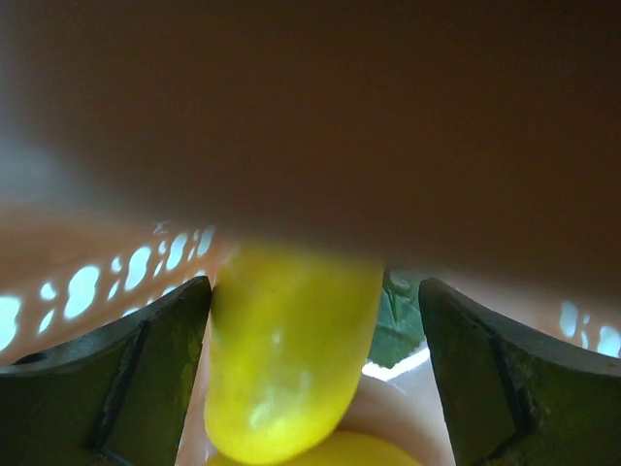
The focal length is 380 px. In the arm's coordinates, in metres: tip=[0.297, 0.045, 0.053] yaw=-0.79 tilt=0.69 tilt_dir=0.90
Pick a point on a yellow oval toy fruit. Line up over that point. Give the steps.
Yellow oval toy fruit: pixel (294, 313)
Where the gripper would land: (317, 282)
Gap right in the picture: about -0.005 m
Gap up in the picture: about -0.002 m
Picture right, in the arm's axes = (cos(yaw), sin(yaw)) = (cos(-0.79), sin(-0.79)) = (0.704, -0.710)
Picture up, in the arm's axes = (-sin(yaw), cos(yaw)) = (0.710, 0.704)
Move = gap right * picture right + gap up * picture up = -0.005 * (0.704, -0.710) + (-0.002) * (0.710, 0.704) = (-0.005, 0.002) m
Goal = tip + move = (0.297, 0.045) + (-0.005, 0.002) = (0.292, 0.047) m
Length of the move = sqrt((-0.005)^2 + 0.002^2) = 0.005 m
Already lined up (within 0.02 m)? 0.005 < 0.02, so yes
